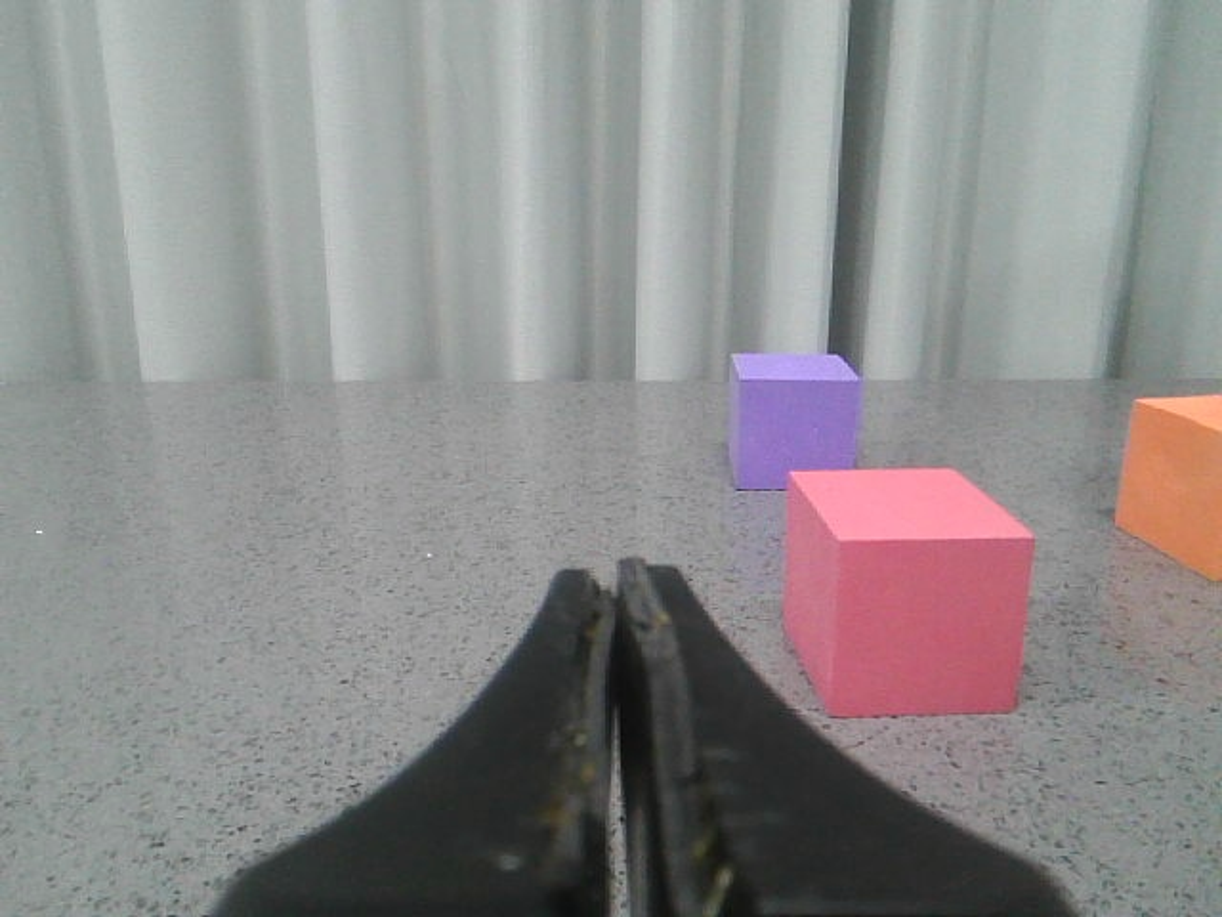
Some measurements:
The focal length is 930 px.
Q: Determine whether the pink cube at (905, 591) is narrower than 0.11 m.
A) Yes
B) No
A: A)
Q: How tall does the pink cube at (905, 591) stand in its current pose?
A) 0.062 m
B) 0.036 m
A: A)
